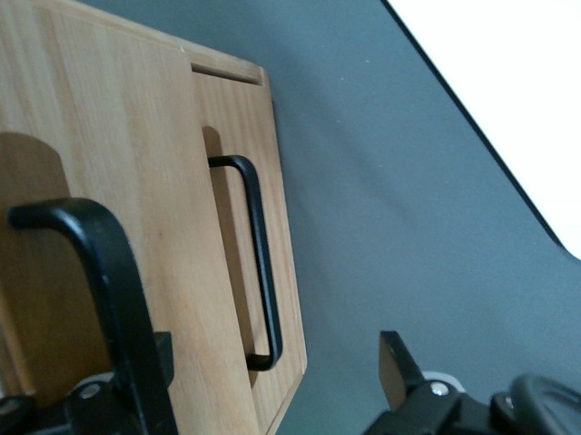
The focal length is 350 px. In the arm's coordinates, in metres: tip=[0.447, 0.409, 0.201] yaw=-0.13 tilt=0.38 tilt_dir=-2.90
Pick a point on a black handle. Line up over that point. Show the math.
Black handle: pixel (104, 263)
Spot straight below the gripper: (361, 215)
Gap right in the image: about -0.019 m
Gap up in the image: about 0.057 m (as if seen from straight overhead; perspective puts the point's pixel below the landing spot)
Image right, in the arm's axes = (cos(yaw), sin(yaw)) = (cos(-0.13), sin(-0.13)) = (0.992, -0.130)
Image up, in the arm's axes = (-sin(yaw), cos(yaw)) = (0.130, 0.992)
Move = gap right * image right + gap up * image up = -0.019 * (0.992, -0.130) + 0.057 * (0.130, 0.992) = (-0.011, 0.059) m
New position = tip + move = (0.447, 0.409) + (-0.011, 0.059) = (0.436, 0.468) m
Distance to move = sqrt((-0.011)^2 + 0.059^2) = 0.060 m
Already lined up (within 0.02 m)? 0.060 >= 0.02, so no
